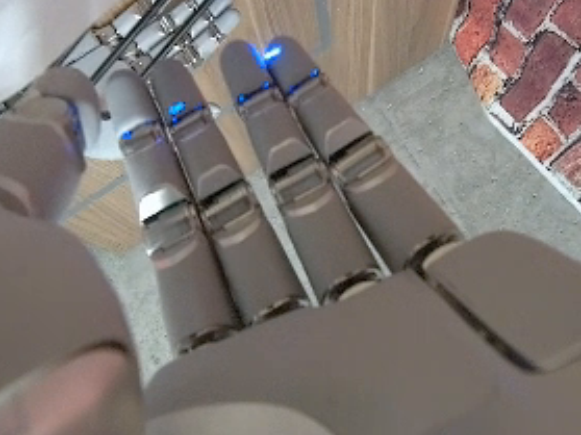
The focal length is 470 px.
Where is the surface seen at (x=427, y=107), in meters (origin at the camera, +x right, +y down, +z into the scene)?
(0.247, -0.184, 0.832)

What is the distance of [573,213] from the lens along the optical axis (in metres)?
0.76

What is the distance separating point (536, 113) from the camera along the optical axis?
0.74 m

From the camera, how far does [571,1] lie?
0.60 meters

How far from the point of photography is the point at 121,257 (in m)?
0.86

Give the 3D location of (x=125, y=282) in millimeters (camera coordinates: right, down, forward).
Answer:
(-301, 107, 850)

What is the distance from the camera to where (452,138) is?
81.3 centimetres

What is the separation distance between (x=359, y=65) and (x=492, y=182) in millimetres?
289

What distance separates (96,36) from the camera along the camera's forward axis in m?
0.44

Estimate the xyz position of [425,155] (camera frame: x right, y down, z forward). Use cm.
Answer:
(23.6, -10.2, 81.1)

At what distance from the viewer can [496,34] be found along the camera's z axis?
73.9cm

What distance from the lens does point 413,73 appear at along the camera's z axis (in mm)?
852

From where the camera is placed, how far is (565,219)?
75.7 centimetres
